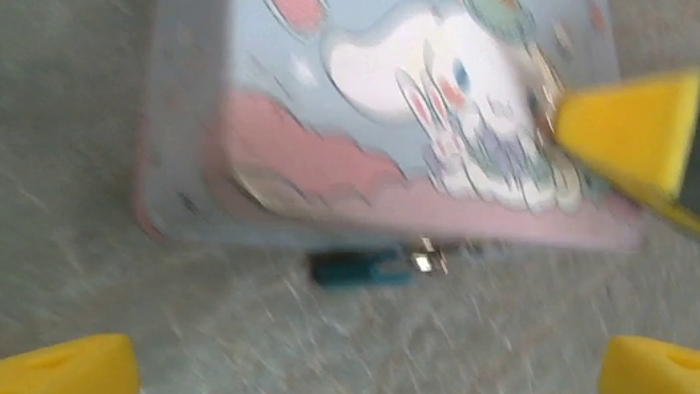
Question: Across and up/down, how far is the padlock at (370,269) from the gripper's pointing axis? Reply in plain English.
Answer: To center the padlock at (370,269) on the tool axis, the gripper moves 0.1 centimeters right and 4.2 centimeters down.

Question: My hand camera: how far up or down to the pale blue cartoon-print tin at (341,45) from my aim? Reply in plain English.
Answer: For the arm to point straight at the pale blue cartoon-print tin at (341,45), its up/down shift in the gripper's own frame is 4.3 centimeters up.

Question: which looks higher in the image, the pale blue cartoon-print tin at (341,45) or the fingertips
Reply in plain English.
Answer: The pale blue cartoon-print tin at (341,45) is higher in the image.

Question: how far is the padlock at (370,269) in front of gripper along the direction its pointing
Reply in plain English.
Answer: Counting only the direction the gripper points, the padlock at (370,269) is ahead of the jaw tips by 8.2 centimeters.

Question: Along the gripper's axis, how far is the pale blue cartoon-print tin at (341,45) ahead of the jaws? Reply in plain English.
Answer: The forward distance from the fingertips along the gripper's pointing direction to the pale blue cartoon-print tin at (341,45) is 5.6 centimeters.

